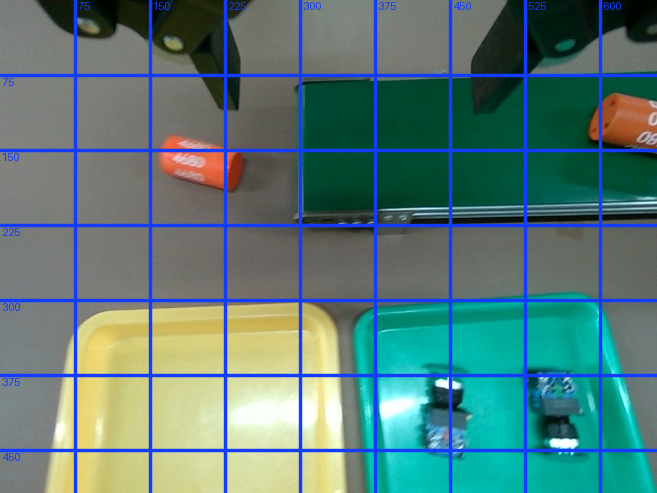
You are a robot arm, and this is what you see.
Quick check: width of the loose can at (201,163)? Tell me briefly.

Measured across, the loose can at (201,163) comes to 4.6 cm.

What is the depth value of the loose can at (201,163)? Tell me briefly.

From the viewpoint of this photo, the loose can at (201,163) is 43.6 cm away.

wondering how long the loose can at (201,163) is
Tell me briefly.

Measured along its longest side, the loose can at (201,163) is about 9.3 cm.

